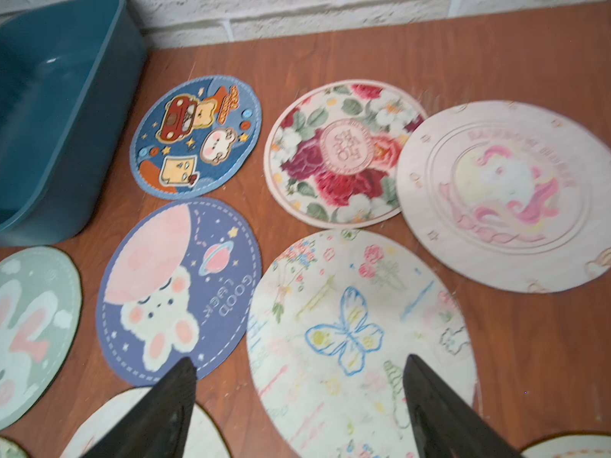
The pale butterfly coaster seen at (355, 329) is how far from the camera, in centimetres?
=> I'd say 21.2 cm.
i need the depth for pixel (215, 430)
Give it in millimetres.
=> Roughly 208 mm from the viewpoint.
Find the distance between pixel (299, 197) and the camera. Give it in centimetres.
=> Its depth is about 26.3 cm.
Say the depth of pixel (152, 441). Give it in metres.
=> I'd say 0.069 m.
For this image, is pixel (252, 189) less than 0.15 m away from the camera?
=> no
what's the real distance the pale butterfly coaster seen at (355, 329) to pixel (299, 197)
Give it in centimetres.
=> It comes to 12.8 cm.
